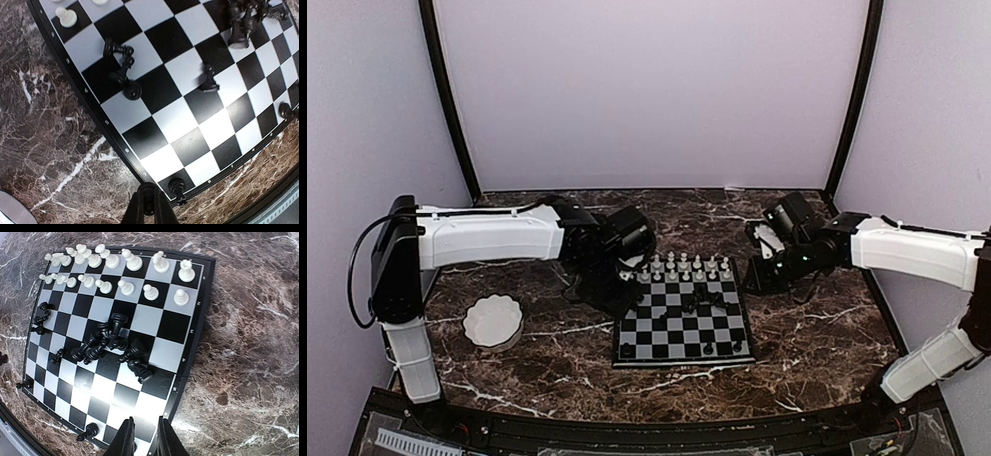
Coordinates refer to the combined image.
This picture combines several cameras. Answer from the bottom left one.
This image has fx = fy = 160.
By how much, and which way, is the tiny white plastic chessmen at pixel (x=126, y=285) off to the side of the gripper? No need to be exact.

2cm to the left.

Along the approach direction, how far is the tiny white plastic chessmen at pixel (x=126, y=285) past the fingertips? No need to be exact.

Approx. 12cm.

